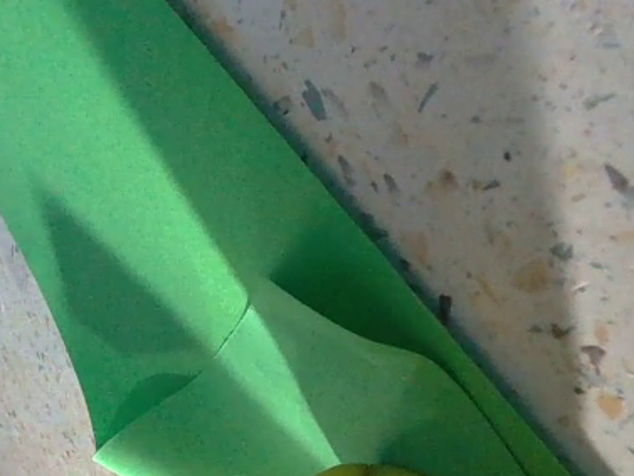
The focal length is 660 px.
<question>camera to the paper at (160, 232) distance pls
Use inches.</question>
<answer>4.8 in.</answer>
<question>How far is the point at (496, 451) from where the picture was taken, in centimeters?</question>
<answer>7.2 cm.</answer>
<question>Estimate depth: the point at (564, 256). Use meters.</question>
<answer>0.061 m.</answer>
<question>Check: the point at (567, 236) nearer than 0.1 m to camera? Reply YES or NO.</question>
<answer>YES.</answer>
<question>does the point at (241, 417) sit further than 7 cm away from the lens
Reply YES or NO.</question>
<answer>YES.</answer>
